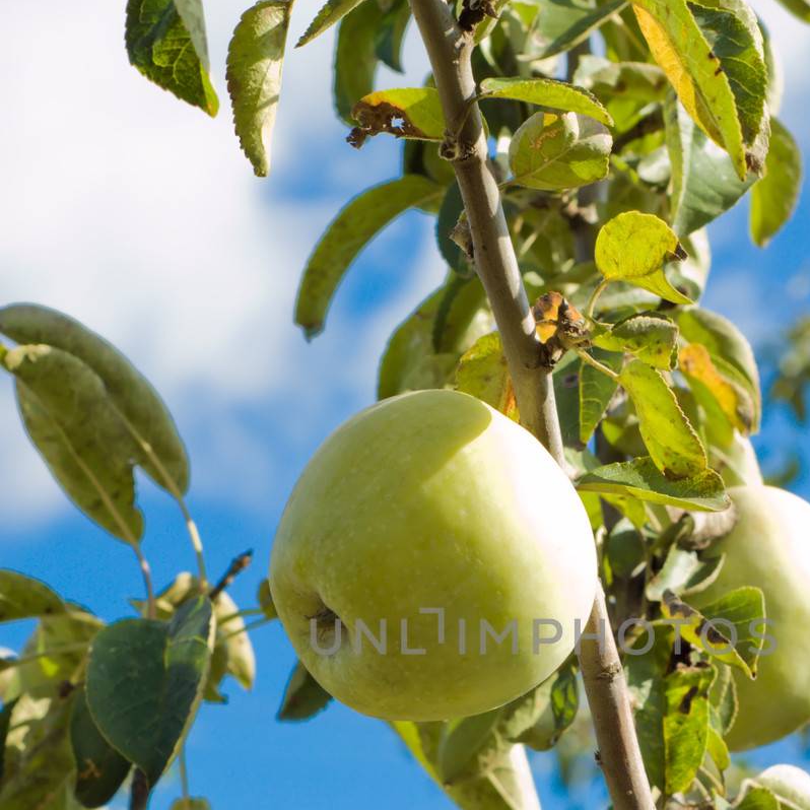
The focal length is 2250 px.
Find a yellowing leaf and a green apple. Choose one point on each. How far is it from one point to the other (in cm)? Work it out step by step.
Yellowing leaf: pixel (686, 55), depth ≈ 50.4 cm
Green apple: pixel (432, 558), depth ≈ 46.9 cm
Offset in the image plane ≈ 12.7 cm
Depth offset = 50.4 - 46.9 = 3.5 cm
Straight-line distance = √(offset in the image plane² + depth offset²) = √(12.7² + 3.5²) = 13.2 cm
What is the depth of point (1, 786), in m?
0.659
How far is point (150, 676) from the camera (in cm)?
55.5
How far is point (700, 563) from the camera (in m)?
0.614
